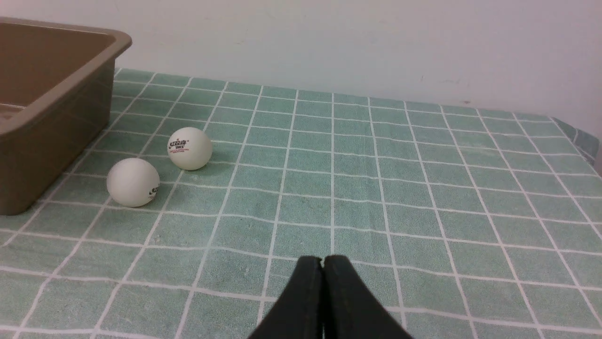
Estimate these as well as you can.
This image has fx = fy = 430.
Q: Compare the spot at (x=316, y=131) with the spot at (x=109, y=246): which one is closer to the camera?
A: The spot at (x=109, y=246), I think.
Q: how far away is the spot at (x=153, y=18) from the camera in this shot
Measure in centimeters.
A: Around 53.8 cm.
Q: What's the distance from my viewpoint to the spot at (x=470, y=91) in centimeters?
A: Looks like 56.6 cm.
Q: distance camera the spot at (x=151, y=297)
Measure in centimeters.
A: 28.4 cm or so.
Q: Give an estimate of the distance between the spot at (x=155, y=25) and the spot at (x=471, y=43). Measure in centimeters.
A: That's roughly 39.6 cm.
